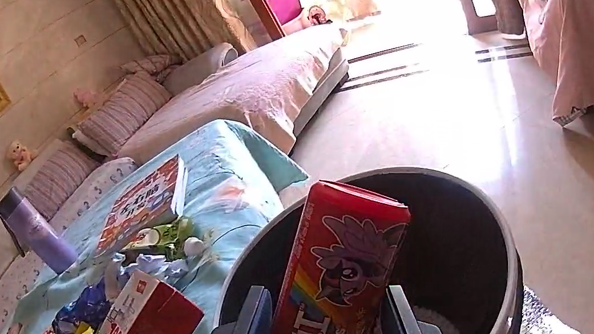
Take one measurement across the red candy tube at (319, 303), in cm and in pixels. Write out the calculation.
Actual span ≈ 3.2 cm
Endpoints: (280, 292), (375, 320)
Span in pixels = √((375 - 280)² + (320 - 292)²) = 99 px
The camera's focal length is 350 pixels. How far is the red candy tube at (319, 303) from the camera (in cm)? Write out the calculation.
Depth = focal length × actual span / span in pixels = 350 × 3.2 / 99 = 11.3 cm
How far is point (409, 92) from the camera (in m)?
1.609
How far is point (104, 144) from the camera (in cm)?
197.6
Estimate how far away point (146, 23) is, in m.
2.453
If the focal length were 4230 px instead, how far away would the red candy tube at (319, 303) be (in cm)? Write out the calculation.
Depth = focal length × actual span / span in pixels = 4230 × 3.2 / 99 = 136.7 cm
